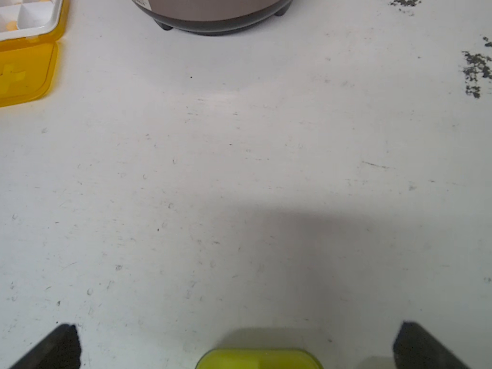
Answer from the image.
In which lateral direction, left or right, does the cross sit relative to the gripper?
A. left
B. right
A

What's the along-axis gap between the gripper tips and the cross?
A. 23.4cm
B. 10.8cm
A

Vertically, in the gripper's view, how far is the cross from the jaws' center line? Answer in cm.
Up 1.4cm

